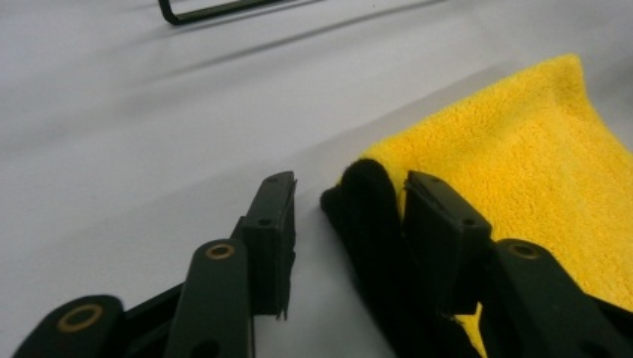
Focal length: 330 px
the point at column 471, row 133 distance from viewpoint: 12 centimeters
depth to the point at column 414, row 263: 9 centimeters
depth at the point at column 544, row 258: 6 centimeters
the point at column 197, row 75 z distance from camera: 14 centimeters
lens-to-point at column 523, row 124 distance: 14 centimeters
